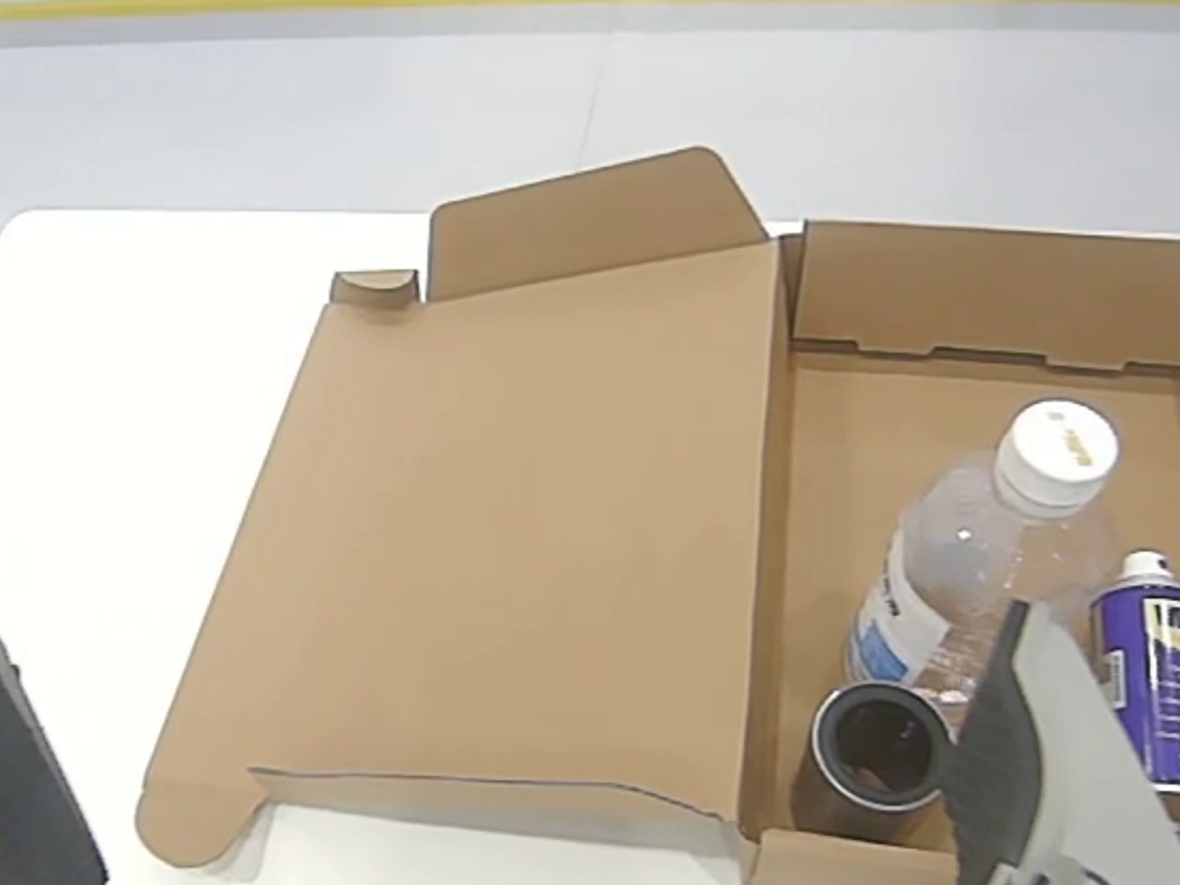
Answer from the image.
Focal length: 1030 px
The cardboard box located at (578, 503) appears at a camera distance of 0.472 m.
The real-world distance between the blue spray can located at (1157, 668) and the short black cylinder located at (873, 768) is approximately 0.126 m.
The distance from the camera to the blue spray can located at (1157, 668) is 0.396 m.
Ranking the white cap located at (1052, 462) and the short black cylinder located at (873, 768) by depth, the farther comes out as the short black cylinder.
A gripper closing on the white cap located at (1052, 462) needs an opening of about 0.029 m.
